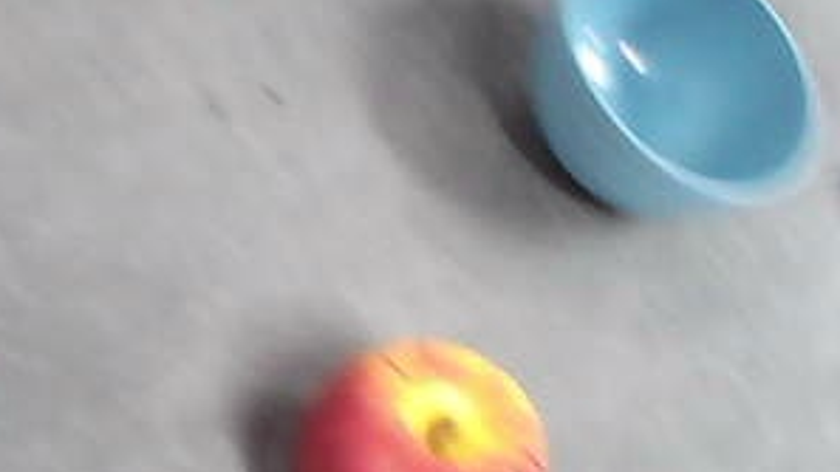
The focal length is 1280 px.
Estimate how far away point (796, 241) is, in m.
0.57
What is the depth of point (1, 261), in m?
0.39
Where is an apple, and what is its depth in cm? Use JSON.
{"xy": [422, 462], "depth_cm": 38.2}
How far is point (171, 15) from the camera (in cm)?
45.6
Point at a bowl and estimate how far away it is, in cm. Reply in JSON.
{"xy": [683, 66], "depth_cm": 54.5}
